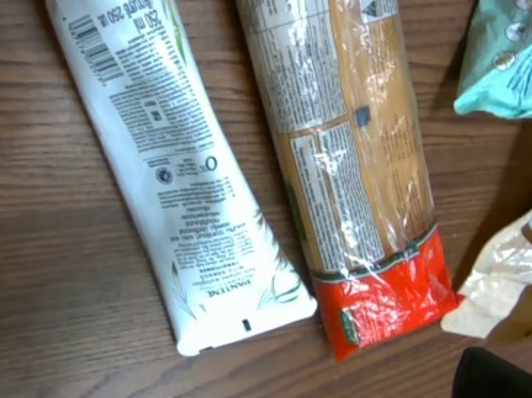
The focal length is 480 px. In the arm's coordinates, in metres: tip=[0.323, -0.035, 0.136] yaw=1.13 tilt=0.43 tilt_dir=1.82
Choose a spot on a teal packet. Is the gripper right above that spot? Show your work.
Teal packet: at (518, 85)
Spot straight below the gripper: (94, 219)
Gap right in the picture: about 0.237 m
Gap up in the picture: about 0.070 m
Picture right, in the arm's axes = (cos(yaw), sin(yaw)) = (cos(1.13), sin(1.13)) = (0.427, 0.904)
Picture up, in the arm's axes = (-sin(yaw), cos(yaw)) = (-0.904, 0.427)
Move = gap right * picture right + gap up * picture up = 0.237 * (0.427, 0.904) + 0.070 * (-0.904, 0.427) = (0.038, 0.244) m
Target = tip + move = (0.323, -0.035) + (0.038, 0.244) = (0.361, 0.209) m
Length of the move = sqrt(0.038^2 + 0.244^2) = 0.247 m
Lined up (within 0.02 m)? 0.247 >= 0.02, so no
